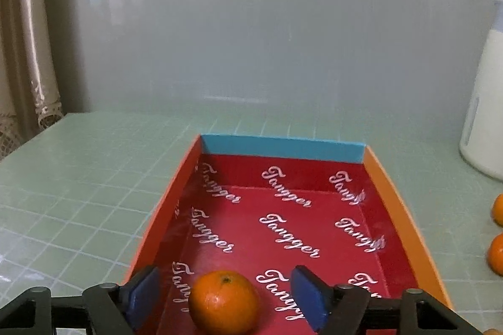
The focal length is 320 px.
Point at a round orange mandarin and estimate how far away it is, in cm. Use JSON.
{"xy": [224, 304], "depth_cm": 16.4}
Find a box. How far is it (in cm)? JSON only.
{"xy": [412, 223], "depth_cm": 18.0}
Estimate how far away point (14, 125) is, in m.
0.519
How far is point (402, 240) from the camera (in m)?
0.192
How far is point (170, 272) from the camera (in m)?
0.216
